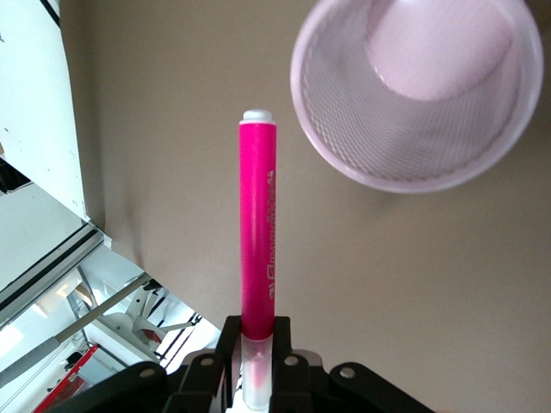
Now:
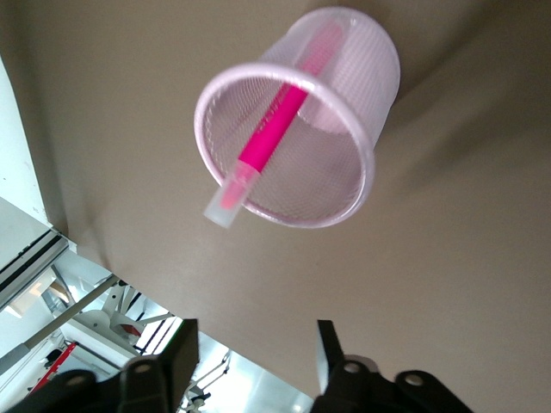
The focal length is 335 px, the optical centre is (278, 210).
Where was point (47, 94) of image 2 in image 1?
[103, 75]
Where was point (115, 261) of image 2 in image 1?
[149, 258]
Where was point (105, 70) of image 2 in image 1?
[166, 45]
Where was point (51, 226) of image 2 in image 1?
[88, 220]
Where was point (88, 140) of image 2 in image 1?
[137, 125]
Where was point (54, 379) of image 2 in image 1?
on the gripper
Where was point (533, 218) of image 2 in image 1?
out of view
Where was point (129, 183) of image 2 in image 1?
[175, 171]
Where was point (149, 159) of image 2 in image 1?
[200, 144]
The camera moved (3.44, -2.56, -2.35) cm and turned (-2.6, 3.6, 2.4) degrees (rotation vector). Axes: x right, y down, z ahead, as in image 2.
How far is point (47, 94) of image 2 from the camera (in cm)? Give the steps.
Same point in image 1: (103, 75)
Lens distortion: small
Corrected for the turn = (103, 75) rotated by (2.6, -3.6, -2.4) degrees = (65, 60)
Parallax in y = 60 - 94 = -34 px
Pixels from centre = 60 - 210 = -150 px
Depth = (focal length · move down - pixels from centre · move ahead) / parallax = (335 · (-2.56) - (-150) · (-2.35)) / (-34) = (-857.6 - 352.5) / (-34) = -1210.1 / (-34) = 35.6 cm
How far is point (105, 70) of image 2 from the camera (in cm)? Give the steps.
Same point in image 1: (166, 45)
Lens distortion: small
Corrected for the turn = (166, 45) rotated by (2.6, -3.6, -2.4) degrees = (131, 27)
Parallax in y = 27 - 70 = -43 px
Pixels from centre = 27 - 210 = -183 px
Depth = (focal length · move down - pixels from centre · move ahead) / parallax = (335 · (-2.56) - (-183) · (-2.35)) / (-43) = (-857.6 - 430.05) / (-43) = -1287.65 / (-43) = 29.9 cm
